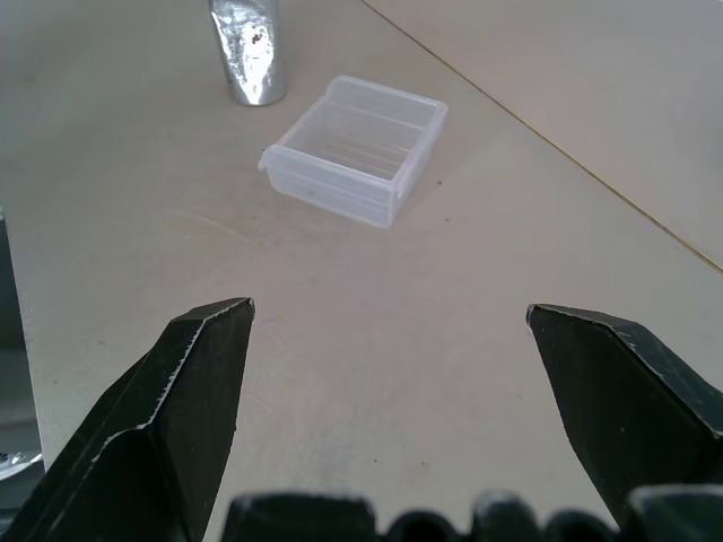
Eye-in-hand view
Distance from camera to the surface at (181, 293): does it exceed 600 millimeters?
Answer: no
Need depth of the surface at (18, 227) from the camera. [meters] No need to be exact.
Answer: 0.30 meters
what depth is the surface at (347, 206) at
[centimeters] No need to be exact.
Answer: 31 centimeters
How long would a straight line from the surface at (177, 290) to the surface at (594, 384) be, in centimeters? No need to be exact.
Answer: 24 centimeters
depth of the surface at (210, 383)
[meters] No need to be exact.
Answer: 0.08 meters
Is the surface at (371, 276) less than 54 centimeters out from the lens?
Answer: yes
